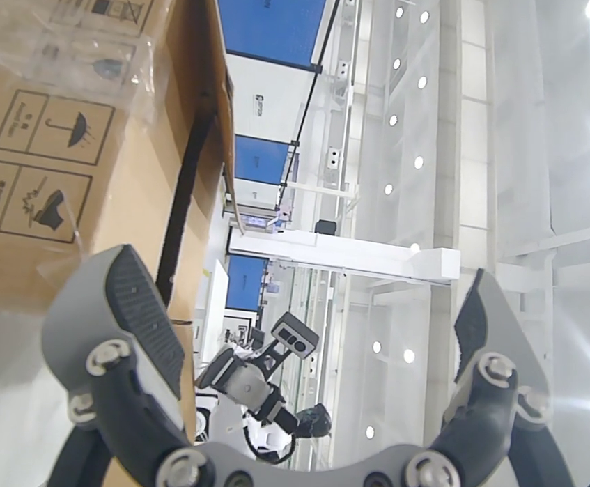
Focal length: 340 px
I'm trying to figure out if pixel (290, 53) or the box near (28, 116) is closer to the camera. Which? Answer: box near (28, 116)
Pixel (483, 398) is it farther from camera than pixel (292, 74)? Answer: No
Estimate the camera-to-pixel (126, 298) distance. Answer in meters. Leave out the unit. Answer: 0.09
